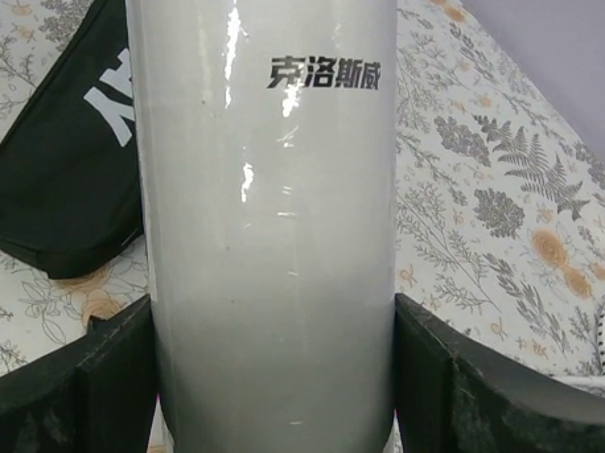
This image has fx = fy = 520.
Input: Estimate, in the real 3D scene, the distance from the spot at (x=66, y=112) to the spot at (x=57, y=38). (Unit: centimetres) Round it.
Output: Just about 9 cm.
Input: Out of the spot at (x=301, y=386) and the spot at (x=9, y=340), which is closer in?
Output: The closer one is the spot at (x=301, y=386).
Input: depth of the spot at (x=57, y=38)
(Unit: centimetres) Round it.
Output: It's roughly 44 cm from the lens.
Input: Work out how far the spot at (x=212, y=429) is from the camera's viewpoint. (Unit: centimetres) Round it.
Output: That's 11 cm.
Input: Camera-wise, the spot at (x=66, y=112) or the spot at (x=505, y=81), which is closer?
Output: The spot at (x=66, y=112) is the nearer one.
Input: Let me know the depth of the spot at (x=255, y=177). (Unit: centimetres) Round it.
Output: The spot at (x=255, y=177) sits about 10 cm away.
